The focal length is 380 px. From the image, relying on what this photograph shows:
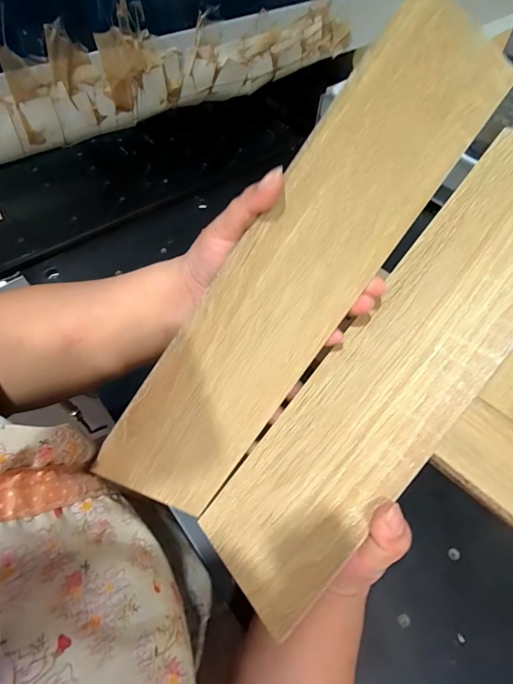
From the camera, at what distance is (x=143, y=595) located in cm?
22.6

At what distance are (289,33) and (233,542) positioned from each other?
0.61 meters

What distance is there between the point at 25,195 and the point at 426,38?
1.990 feet

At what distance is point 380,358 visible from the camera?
10.73 inches

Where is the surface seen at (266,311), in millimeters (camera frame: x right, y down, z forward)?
(6, -22, 254)

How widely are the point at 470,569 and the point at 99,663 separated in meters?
0.33

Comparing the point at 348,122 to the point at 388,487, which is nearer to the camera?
the point at 348,122

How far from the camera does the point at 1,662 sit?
0.16 meters

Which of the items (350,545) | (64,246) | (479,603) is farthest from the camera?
(64,246)

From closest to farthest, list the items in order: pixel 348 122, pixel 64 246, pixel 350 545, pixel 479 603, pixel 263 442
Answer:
pixel 348 122, pixel 350 545, pixel 263 442, pixel 479 603, pixel 64 246

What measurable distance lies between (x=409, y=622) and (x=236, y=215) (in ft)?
1.19

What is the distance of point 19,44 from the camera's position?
32.5cm

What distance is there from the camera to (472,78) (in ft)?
0.76

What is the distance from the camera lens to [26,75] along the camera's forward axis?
34.1 centimetres

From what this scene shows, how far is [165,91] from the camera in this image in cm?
43.9

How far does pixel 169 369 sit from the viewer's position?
25.3 cm

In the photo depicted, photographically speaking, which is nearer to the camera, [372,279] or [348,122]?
[348,122]

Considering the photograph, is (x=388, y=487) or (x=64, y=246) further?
(x=64, y=246)

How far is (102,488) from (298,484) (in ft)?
0.45

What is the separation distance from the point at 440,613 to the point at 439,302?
0.902 ft

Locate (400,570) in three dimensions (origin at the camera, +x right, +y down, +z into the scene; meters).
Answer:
(0.129, 0.206, 0.371)

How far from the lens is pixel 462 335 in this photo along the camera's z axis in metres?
0.25

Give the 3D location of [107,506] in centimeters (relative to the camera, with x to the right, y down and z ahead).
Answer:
(-9.8, 10.7, 25.0)
